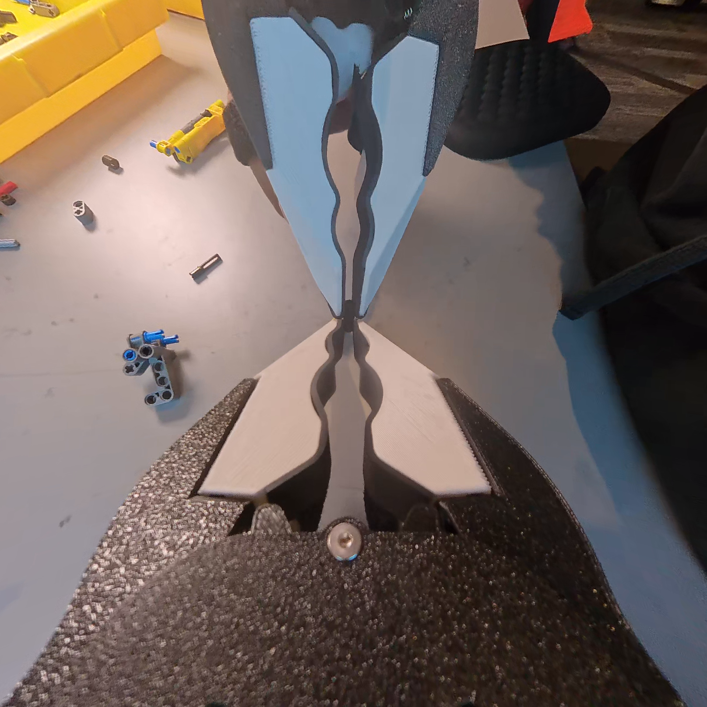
* **estimated depth of the spot at (389, 252):** 5.2 in
* **closer to viewer the spot at (207, 105) vs the spot at (637, 229):** the spot at (637, 229)
* **the spot at (189, 19) camera depth:** 12.6 in
* **the spot at (549, 422) z distance from camera:** 6.8 in
* **estimated depth of the spot at (60, 603):** 5.2 in
* **the spot at (72, 560) distance from viewpoint:** 5.4 in
